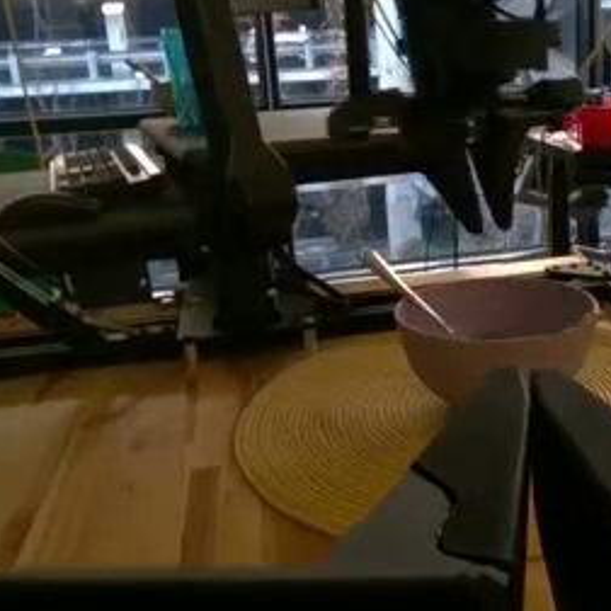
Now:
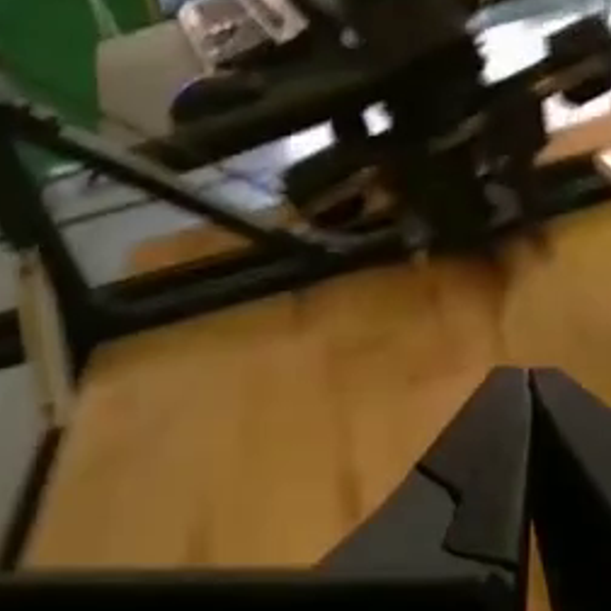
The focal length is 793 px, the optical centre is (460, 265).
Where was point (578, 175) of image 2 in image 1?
[368, 304]
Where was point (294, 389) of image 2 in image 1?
[6, 446]
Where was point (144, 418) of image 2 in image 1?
out of view
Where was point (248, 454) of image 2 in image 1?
out of view
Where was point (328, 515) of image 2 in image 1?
out of view
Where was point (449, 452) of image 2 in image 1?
on the gripper
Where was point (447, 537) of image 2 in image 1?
on the gripper
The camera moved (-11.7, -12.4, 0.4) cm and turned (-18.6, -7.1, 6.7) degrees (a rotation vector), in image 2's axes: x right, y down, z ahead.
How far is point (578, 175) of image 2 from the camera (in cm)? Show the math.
Match in image 1: (368, 304)
Lens distortion: small
Corrected for the turn = (368, 304) rotated by (18.6, 7.1, -6.7) degrees = (456, 47)
Parallax in y = 47 - 175 = -128 px
Pixels from centre = 47 - 265 = -218 px
Depth = (focal length * move down - pixels from centre * move ahead) / parallax = (793 * (-12.4) - (-218) * 0.4) / (-128) = (-9833.2 - (-87.2)) / (-128) = -9746 / (-128) = 76.1 cm
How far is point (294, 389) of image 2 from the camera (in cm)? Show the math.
Match in image 1: (6, 446)
Lens distortion: small
Corrected for the turn = (6, 446) rotated by (18.6, 7.1, -6.7) degrees = (147, 225)
Parallax in y = 225 - 389 = -164 px
Pixels from centre = 225 - 265 = -40 px
Depth = (focal length * move down - pixels from centre * move ahead) / parallax = (793 * (-12.4) - (-40) * 0.4) / (-164) = (-9833.2 - (-16)) / (-164) = -9817.2 / (-164) = 59.9 cm
